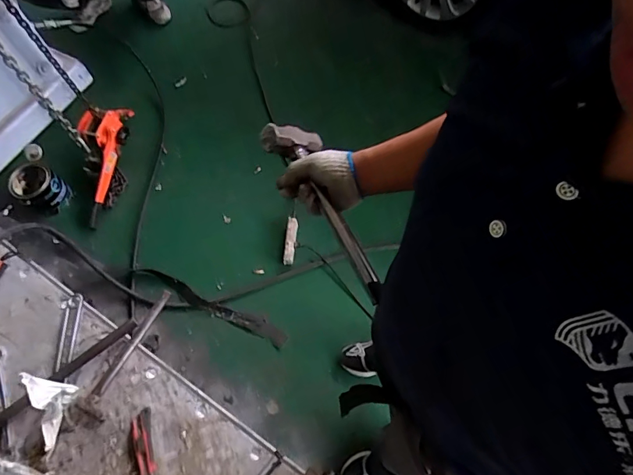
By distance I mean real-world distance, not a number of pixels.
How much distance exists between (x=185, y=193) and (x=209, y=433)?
3.571 ft

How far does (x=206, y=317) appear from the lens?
4.928 ft

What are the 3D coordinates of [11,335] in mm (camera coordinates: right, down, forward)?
(-709, 228, 998)

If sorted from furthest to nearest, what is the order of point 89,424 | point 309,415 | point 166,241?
point 166,241
point 309,415
point 89,424

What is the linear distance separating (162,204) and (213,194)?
208mm

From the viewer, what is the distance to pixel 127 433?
91.4 centimetres

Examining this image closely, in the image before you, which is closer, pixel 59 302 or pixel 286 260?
pixel 59 302

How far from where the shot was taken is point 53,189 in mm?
1661

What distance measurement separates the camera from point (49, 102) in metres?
1.494

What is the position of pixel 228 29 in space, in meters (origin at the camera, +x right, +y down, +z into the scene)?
(-0.420, -0.997, 2.054)

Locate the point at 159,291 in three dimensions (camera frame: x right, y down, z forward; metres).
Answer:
(-0.576, 0.199, 1.570)

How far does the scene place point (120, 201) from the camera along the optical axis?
1.751m

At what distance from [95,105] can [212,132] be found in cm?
56.8

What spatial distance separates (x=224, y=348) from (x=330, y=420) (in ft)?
1.409

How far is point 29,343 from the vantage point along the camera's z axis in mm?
982

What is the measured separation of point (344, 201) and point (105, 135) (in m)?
1.351

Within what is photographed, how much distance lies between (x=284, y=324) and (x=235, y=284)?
23.6cm

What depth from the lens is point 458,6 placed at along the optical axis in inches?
72.52

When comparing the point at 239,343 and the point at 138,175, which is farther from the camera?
the point at 138,175

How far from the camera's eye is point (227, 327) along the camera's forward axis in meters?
1.488

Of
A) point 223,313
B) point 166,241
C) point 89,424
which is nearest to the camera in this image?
point 89,424

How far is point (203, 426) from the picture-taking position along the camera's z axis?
0.902 meters

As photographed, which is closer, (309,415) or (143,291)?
(309,415)
